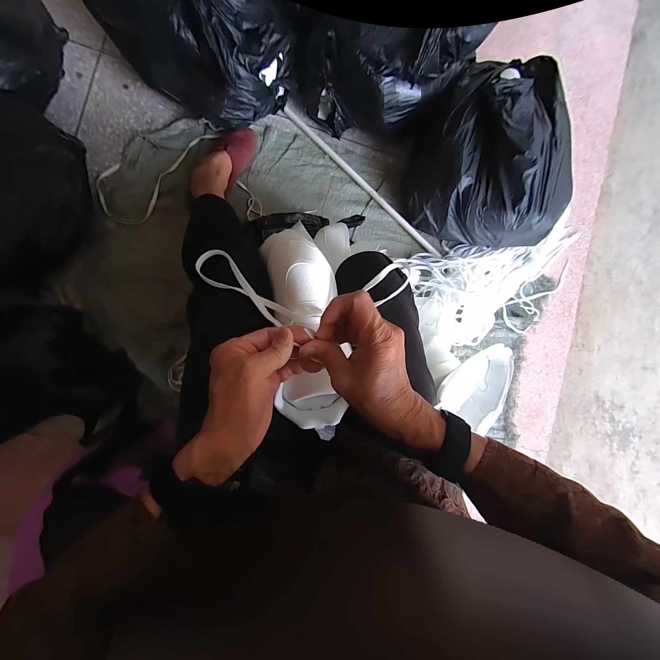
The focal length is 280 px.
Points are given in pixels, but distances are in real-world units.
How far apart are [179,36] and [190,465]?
0.75 meters

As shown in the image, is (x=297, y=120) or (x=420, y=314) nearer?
(x=420, y=314)

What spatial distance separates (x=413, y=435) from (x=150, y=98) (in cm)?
104.3

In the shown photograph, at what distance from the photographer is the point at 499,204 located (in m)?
0.66

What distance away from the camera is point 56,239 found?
664mm

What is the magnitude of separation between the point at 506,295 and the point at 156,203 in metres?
1.02

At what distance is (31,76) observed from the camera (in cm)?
66.5

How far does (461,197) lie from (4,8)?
108.2 cm

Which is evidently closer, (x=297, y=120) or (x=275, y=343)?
(x=275, y=343)

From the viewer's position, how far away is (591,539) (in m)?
0.23

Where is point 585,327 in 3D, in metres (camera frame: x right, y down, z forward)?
(0.855, -0.008, 0.947)

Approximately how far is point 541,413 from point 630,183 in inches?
33.06

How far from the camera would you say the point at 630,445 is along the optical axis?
3.233 ft

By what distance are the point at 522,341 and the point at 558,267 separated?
0.880 ft

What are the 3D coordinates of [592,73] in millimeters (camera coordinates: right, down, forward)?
(840, -819, 904)

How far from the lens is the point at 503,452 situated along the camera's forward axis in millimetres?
263

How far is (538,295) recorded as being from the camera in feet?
2.88

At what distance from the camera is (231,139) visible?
0.70 m

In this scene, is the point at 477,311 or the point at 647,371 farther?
the point at 647,371

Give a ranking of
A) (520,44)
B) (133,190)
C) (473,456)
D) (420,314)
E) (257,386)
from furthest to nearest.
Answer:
1. (520,44)
2. (133,190)
3. (420,314)
4. (473,456)
5. (257,386)

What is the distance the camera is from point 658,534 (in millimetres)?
949

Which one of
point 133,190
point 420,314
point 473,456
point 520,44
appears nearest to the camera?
point 473,456

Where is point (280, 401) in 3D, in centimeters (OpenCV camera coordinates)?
(-6.6, 9.4, 37.4)
